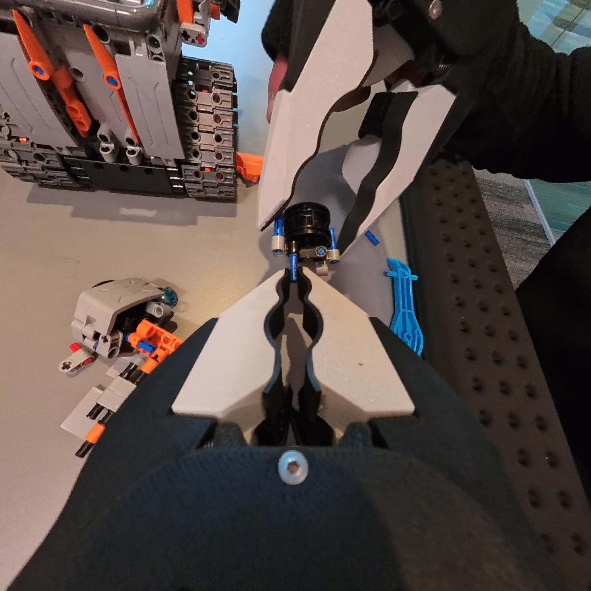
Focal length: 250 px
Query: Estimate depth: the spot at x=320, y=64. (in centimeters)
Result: around 10.2 centimeters
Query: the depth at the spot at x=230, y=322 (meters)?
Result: around 0.092 meters
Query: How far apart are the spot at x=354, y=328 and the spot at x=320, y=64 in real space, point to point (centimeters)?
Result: around 10.8 centimeters
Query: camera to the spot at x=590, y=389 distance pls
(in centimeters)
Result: around 21.5 centimeters
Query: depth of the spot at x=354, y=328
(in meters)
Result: around 0.089 meters
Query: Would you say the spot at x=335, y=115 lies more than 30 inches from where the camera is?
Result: no
